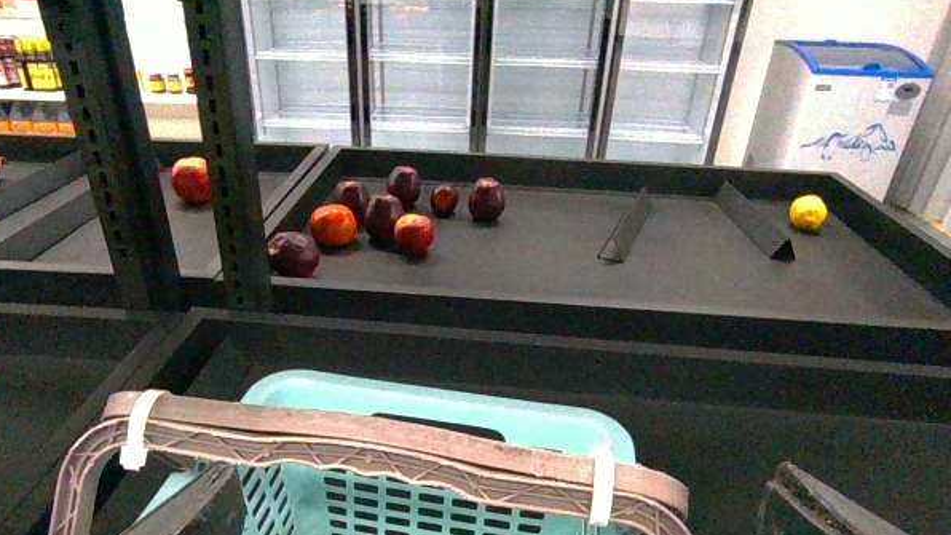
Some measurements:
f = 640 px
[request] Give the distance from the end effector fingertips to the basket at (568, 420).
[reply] Distance is 39.6 centimeters.
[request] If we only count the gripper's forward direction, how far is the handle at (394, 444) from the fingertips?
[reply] About 13.8 centimeters.
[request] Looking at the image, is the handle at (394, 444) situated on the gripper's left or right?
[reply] I'm going with left.
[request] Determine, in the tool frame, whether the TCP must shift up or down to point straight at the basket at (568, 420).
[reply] The gripper should go down.
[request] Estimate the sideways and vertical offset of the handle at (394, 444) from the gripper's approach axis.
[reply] You'd move 2.8 centimeters left and 10.3 centimeters down.
